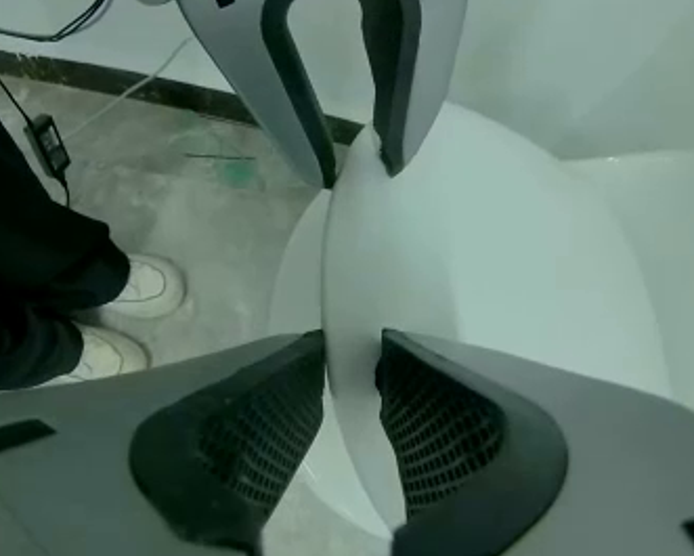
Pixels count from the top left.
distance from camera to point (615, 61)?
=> 48 cm.
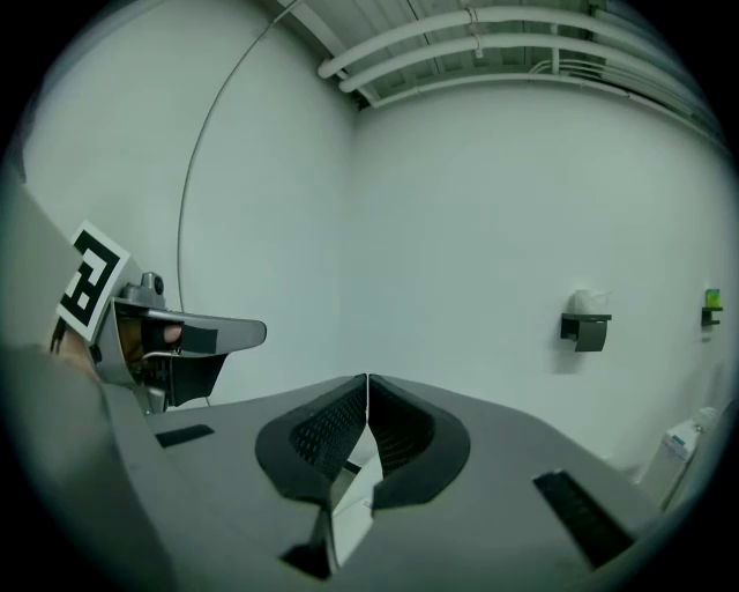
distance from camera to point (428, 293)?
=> 74 cm.
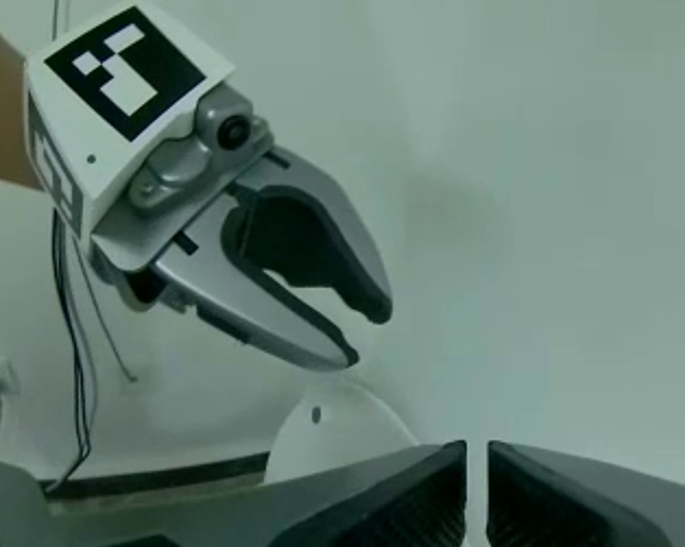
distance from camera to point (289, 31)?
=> 51 cm.
